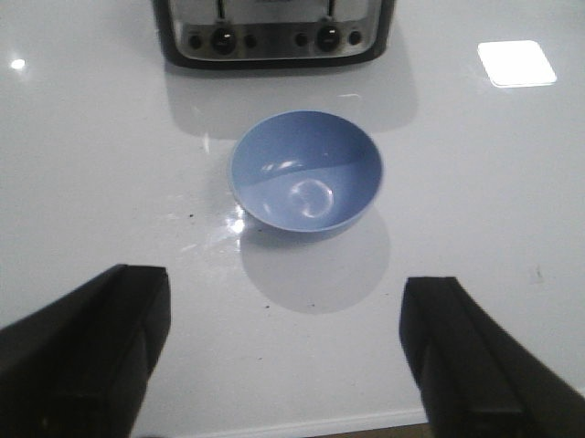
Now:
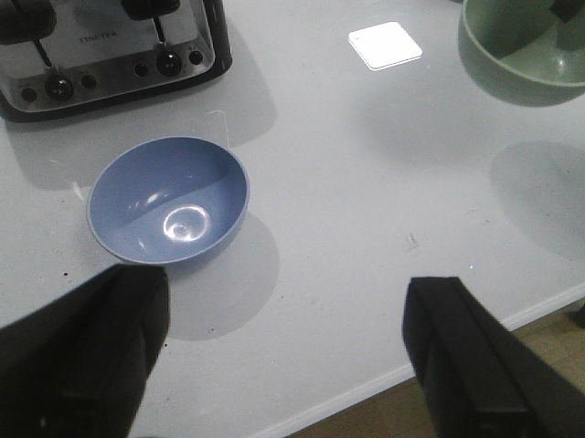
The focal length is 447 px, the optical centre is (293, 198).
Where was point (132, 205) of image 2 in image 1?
[265, 167]
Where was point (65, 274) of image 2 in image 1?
[190, 215]
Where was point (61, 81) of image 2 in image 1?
[227, 35]
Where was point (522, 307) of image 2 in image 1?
out of view
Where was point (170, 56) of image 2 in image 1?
[331, 31]
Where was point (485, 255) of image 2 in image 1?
out of view
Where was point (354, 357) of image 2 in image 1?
hidden
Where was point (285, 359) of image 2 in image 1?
[378, 357]
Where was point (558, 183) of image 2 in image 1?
out of view
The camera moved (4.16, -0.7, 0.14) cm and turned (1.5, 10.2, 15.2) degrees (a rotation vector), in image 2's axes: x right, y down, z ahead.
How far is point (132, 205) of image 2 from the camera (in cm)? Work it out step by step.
Same point in image 1: (265, 167)
Lens distortion: small
Without the rotation = (265, 167) rotated by (-1.5, -10.2, -15.2) degrees = (178, 197)
Parallax in x = 178 − 132 = 46 px
Pixels from centre = 178 − 293 = -115 px
Depth = (focal length × move right − pixels from centre × move ahead) / parallax = (447 × 4.16 − (-115) × 0.14) / 46 = (1859.52 − (-16.1)) / 46 = 1875.62 / 46 = 40.8 cm
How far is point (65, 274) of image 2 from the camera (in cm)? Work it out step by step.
Same point in image 1: (190, 215)
Lens distortion: small
Without the rotation = (190, 215) rotated by (-1.5, -10.2, -15.2) degrees = (113, 267)
Parallax in x = 113 − 65 = 48 px
Pixels from centre = 113 − 293 = -180 px
Depth = (focal length × move right − pixels from centre × move ahead) / parallax = (447 × 4.16 − (-180) × 0.14) / 48 = (1859.52 − (-25.2)) / 48 = 1884.72 / 48 = 39.3 cm
